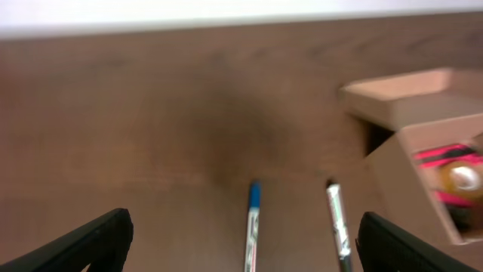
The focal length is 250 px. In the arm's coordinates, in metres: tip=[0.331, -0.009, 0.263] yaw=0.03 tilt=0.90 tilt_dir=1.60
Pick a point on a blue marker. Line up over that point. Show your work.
Blue marker: pixel (253, 210)
Going straight down, the gripper lands at: (241, 245)
Error right in the image ≈ 0.017 m
Error up in the image ≈ 0.045 m
Image right, in the arm's axes = (cos(yaw), sin(yaw)) = (cos(0.03), sin(0.03)) = (1.000, 0.030)
Image up, in the arm's axes = (-sin(yaw), cos(yaw)) = (-0.030, 1.000)
Move = error right × image right + error up × image up = 0.017 × (1.000, 0.030) + 0.045 × (-0.030, 1.000) = (0.016, 0.046) m
New position = tip + move = (0.331, -0.009) + (0.016, 0.046) = (0.347, 0.037) m
Length of the move = √(0.016² + 0.046²) = 0.049 m
Lined up before moving (within 0.02 m)? 0.049 ≥ 0.02, so no
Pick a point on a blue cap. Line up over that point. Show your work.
Blue cap: pixel (255, 191)
Going straight down, the gripper lands at: (241, 245)
Error right in the image ≈ 0.020 m
Error up in the image ≈ 0.074 m
Image right, in the arm's axes = (cos(yaw), sin(yaw)) = (cos(0.03), sin(0.03)) = (1.000, 0.030)
Image up, in the arm's axes = (-sin(yaw), cos(yaw)) = (-0.030, 1.000)
Move = error right × image right + error up × image up = 0.020 × (1.000, 0.030) + 0.074 × (-0.030, 1.000) = (0.018, 0.075) m
New position = tip + move = (0.331, -0.009) + (0.018, 0.075) = (0.349, 0.066) m
Length of the move = √(0.018² + 0.075²) = 0.077 m
Lined up before moving (within 0.02 m)? 0.077 ≥ 0.02, so no
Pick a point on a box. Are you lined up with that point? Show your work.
Box: pixel (419, 104)
Going straight down, the gripper lands at: (241, 245)
Error right in the image ≈ 0.282 m
Error up in the image ≈ 0.203 m
Image right, in the arm's axes = (cos(yaw), sin(yaw)) = (cos(0.03), sin(0.03)) = (1.000, 0.030)
Image up, in the arm's axes = (-sin(yaw), cos(yaw)) = (-0.030, 1.000)
Move = error right × image right + error up × image up = 0.282 × (1.000, 0.030) + 0.203 × (-0.030, 1.000) = (0.276, 0.211) m
New position = tip + move = (0.331, -0.009) + (0.276, 0.211) = (0.607, 0.202) m
Length of the move = √(0.276² + 0.211²) = 0.347 m
Lined up (within 0.02 m)? 0.347 ≥ 0.02, so no
